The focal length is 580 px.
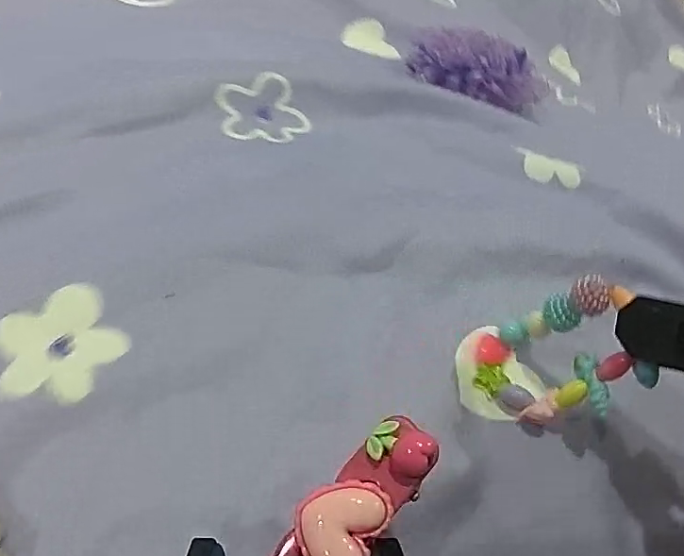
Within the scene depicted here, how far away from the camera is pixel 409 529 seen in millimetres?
152

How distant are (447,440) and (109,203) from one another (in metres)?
0.144

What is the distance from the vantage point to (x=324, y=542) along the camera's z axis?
0.106 meters

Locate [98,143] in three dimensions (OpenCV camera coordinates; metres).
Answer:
(-0.097, -0.059, 0.221)

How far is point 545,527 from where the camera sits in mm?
162

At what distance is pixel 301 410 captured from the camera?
0.169m

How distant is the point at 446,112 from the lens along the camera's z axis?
29.9 centimetres

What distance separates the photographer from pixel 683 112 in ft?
1.866

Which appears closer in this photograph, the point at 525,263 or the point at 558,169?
the point at 525,263

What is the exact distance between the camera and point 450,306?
0.692ft

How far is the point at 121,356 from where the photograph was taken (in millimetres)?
165

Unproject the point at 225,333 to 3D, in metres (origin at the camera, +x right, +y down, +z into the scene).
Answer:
(-0.036, 0.017, 0.179)

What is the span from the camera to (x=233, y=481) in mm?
149

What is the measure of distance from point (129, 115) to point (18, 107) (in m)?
0.052

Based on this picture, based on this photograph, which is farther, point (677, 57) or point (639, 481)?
point (677, 57)

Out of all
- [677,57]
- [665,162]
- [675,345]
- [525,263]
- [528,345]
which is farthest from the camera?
[677,57]

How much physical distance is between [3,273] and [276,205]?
10.3 cm

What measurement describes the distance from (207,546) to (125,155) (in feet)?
0.547

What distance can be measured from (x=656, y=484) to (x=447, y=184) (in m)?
0.152

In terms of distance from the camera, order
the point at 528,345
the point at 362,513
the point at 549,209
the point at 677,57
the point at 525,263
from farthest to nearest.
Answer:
the point at 677,57 → the point at 549,209 → the point at 525,263 → the point at 528,345 → the point at 362,513

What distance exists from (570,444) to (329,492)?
0.364 feet

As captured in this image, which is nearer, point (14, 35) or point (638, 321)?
point (638, 321)

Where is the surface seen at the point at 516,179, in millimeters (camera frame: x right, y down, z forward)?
(84, -50, 272)
